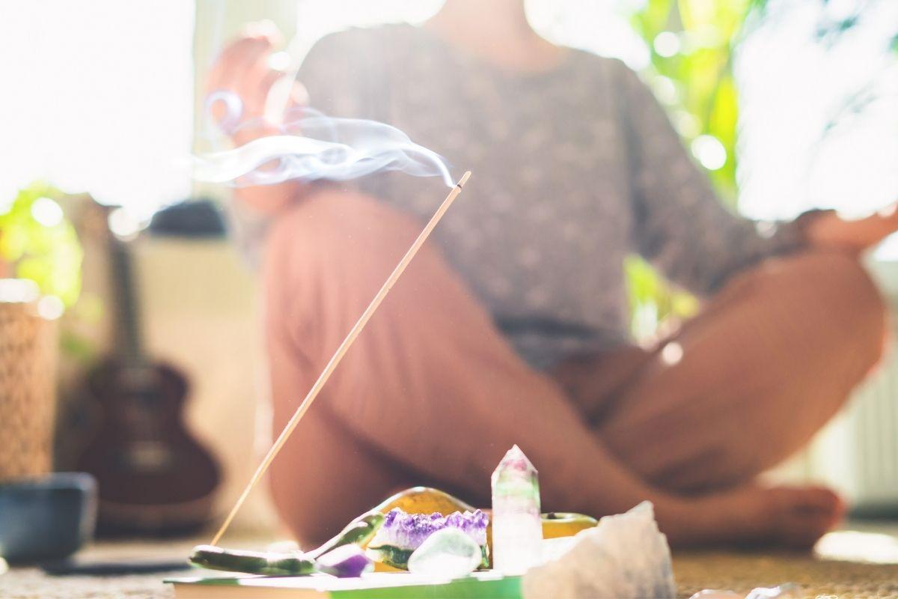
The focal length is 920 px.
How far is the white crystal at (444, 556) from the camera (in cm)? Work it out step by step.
Edges: (408, 559), (481, 558)
Actual span ≈ 4.0 cm
Apparent span = √((481 - 408)² + (559 - 558)²) = 73 px
Depth = focal length × actual span / apparent span = 920 × 4.0 / 73 = 50.4 cm
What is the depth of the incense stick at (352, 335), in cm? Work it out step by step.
Edges: (468, 170), (209, 544)
Actual span ≈ 29.4 cm
Apparent span = √((468 - 209)² + (544 - 170)²) = 455 px
Depth = focal length × actual span / apparent span = 920 × 29.4 / 455 = 59.4 cm
